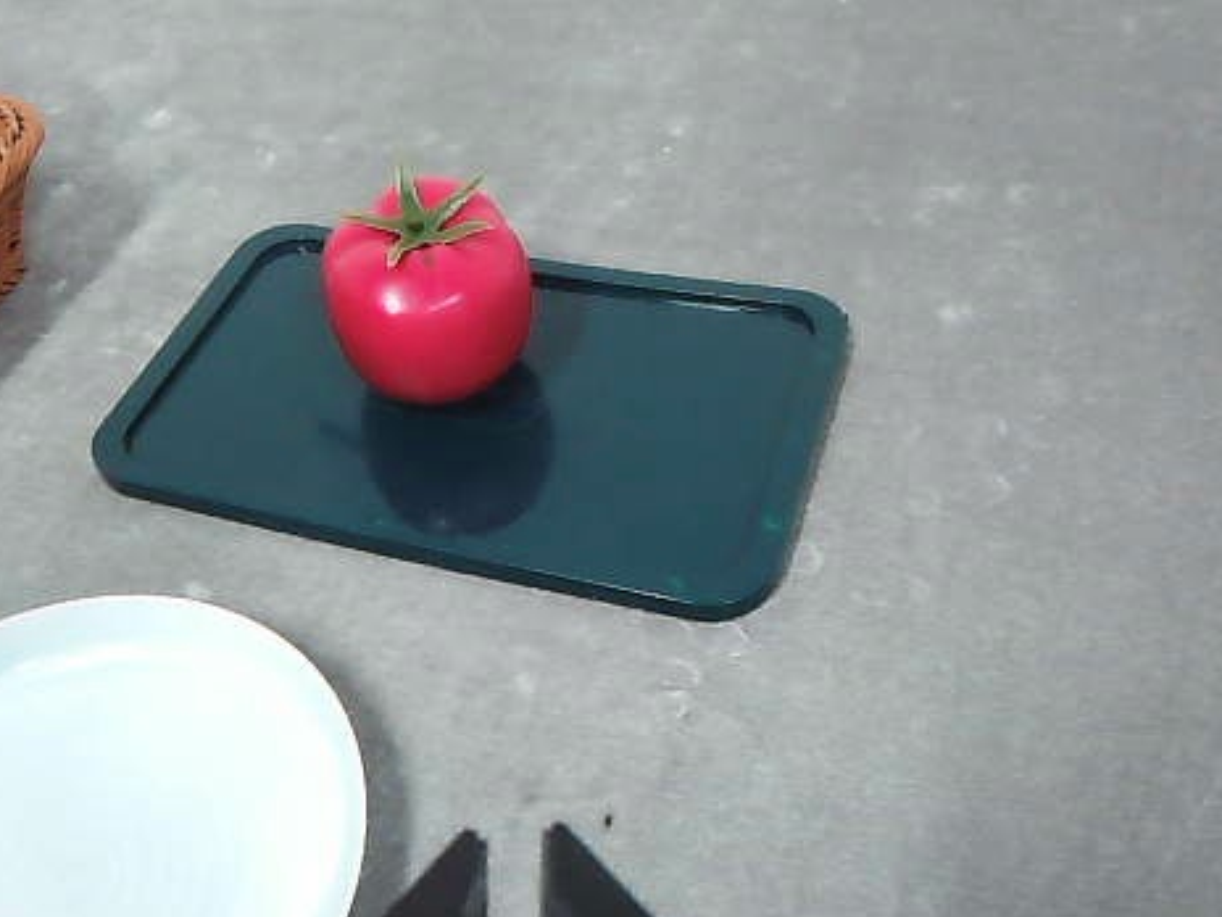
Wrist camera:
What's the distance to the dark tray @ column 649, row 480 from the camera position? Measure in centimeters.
about 42.0 centimeters

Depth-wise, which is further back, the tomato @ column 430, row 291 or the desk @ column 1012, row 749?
the tomato

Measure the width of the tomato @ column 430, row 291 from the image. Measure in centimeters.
about 7.5 centimeters

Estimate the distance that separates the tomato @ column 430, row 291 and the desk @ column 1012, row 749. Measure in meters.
about 0.239 meters

